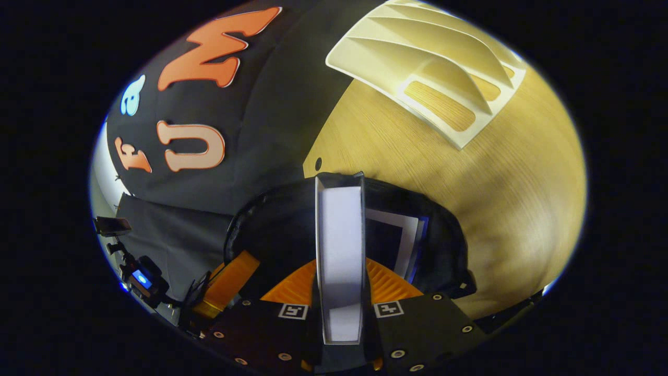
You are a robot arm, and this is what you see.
The z-distance from the camera to the spot at pixel (299,290) is 84 mm.
The depth of the spot at pixel (252,154) is 611 mm.
The spot at pixel (444,90) has a depth from the camera of 188 mm.
The camera depth at the spot at pixel (350,96) is 469 mm.
